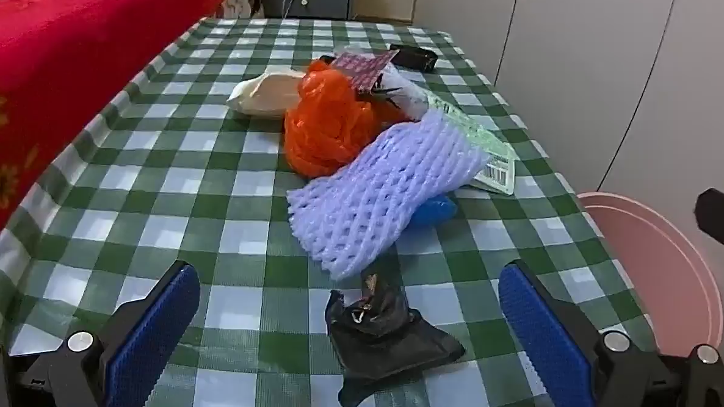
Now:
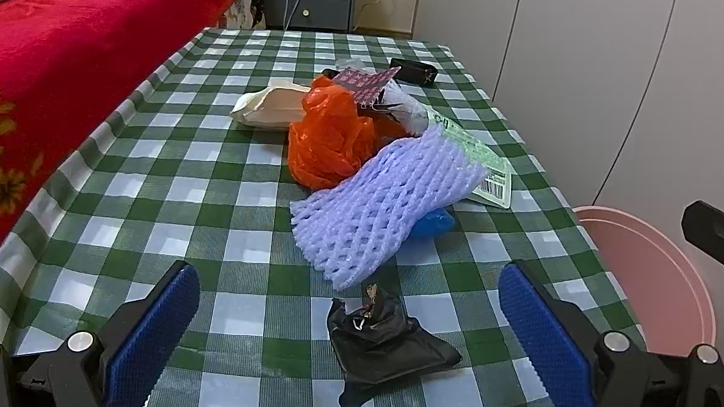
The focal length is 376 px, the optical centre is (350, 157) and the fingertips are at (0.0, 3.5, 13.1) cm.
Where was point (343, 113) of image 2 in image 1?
[340, 99]
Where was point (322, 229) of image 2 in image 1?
[319, 217]
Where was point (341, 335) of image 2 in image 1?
[340, 328]
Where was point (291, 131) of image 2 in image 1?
[287, 118]
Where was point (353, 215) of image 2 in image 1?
[351, 202]
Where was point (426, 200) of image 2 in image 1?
[426, 186]
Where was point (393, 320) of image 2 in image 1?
[394, 312]
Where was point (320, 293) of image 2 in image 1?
[318, 285]
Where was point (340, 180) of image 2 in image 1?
[338, 167]
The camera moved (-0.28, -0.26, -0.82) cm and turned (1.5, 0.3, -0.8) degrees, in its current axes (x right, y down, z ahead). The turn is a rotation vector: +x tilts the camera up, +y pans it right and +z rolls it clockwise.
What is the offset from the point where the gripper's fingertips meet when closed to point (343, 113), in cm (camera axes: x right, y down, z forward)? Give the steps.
In image 1: (340, 99)
Lens distortion: small
With the camera's turn undone = (340, 99) rotated by (-1.5, -0.3, 0.8) degrees = (339, 109)
Disparity in x = 339 − 343 = -4 px, too small to triangulate
Estimated depth ≈ 26.8 cm
Right of the camera = (x − centre x) × depth ÷ focal length = (343 − 350) × 26.8 ÷ 376 = -0.5 cm
Down from the camera = (y − centre y) × depth ÷ focal length = (113 − 157) × 26.8 ÷ 376 = -3.1 cm
Offset = (right, down, depth) − fingertips = (-0.5, -3.1, 26.8) − (0.0, 3.5, 13.1) = (-0.5, -6.6, 13.7) cm
Is that point where the fingertips would close? no
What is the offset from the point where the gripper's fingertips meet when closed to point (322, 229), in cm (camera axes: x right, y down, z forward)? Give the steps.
In image 1: (319, 217)
Lens distortion: small
With the camera's turn undone = (319, 217) rotated by (-1.5, -0.3, 0.8) degrees = (316, 227)
Disparity in x = 316 − 322 = -6 px, too small to triangulate
Estimated depth ≈ 23.6 cm
Right of the camera = (x − centre x) × depth ÷ focal length = (322 − 350) × 23.6 ÷ 376 = -1.8 cm
Down from the camera = (y − centre y) × depth ÷ focal length = (229 − 157) × 23.6 ÷ 376 = 4.5 cm
Offset = (right, down, depth) − fingertips = (-1.8, 4.5, 23.6) − (0.0, 3.5, 13.1) = (-1.8, 1.0, 10.5) cm
Is that point where the fingertips would close? no
